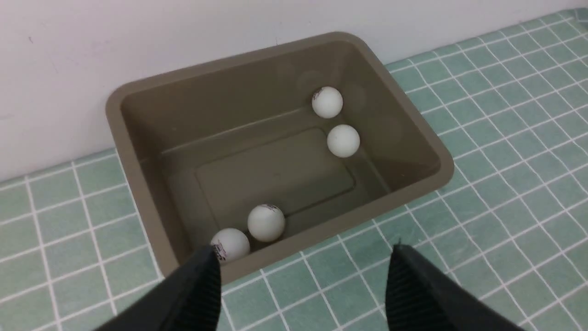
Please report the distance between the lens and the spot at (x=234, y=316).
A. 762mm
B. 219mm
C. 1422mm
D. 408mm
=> D.
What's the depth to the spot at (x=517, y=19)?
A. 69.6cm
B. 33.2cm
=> A.
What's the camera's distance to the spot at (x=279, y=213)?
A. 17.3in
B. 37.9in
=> A.
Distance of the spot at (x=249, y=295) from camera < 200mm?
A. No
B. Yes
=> A.
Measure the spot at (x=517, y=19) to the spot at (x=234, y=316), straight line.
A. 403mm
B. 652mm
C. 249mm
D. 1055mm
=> B.
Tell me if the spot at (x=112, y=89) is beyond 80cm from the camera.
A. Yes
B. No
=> B.
